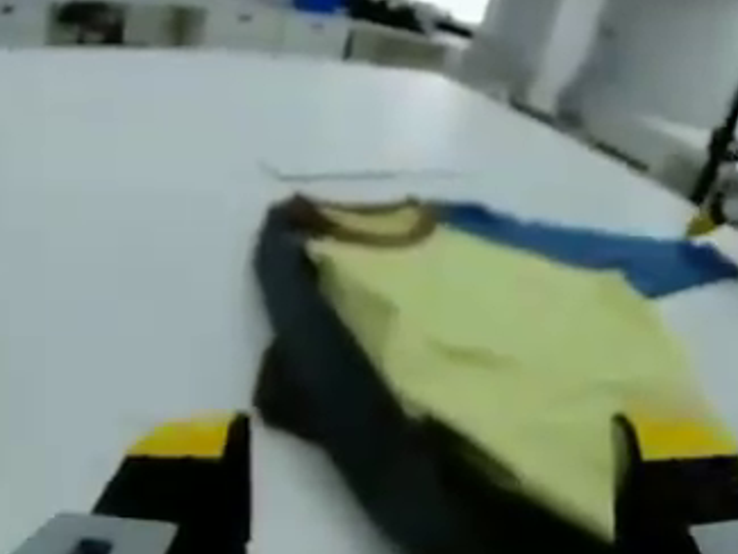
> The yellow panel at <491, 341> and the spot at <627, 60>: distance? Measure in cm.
Approx. 487.3cm.
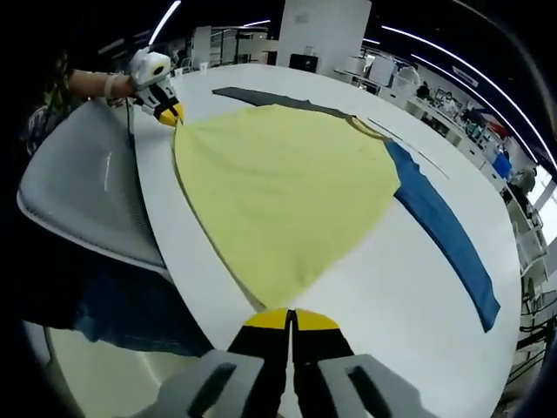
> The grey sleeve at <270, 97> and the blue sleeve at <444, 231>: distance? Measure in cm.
Approx. 53.1cm.
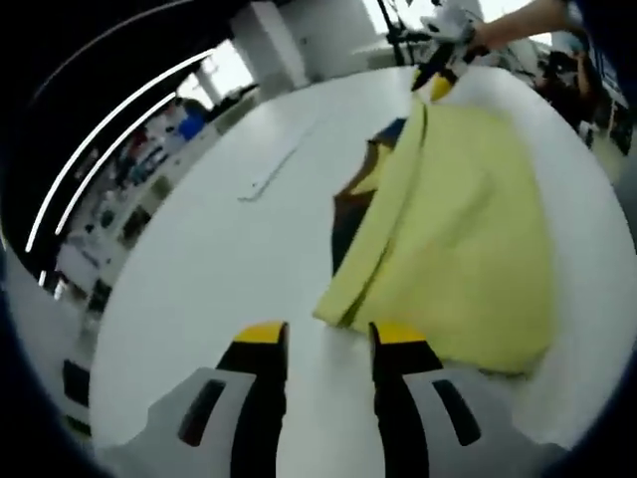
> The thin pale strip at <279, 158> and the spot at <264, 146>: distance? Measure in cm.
Approx. 11.9cm.
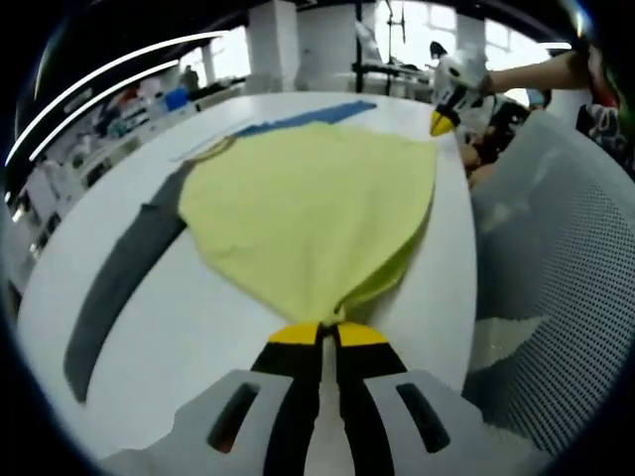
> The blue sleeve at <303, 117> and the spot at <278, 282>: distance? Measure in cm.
Approx. 46.7cm.
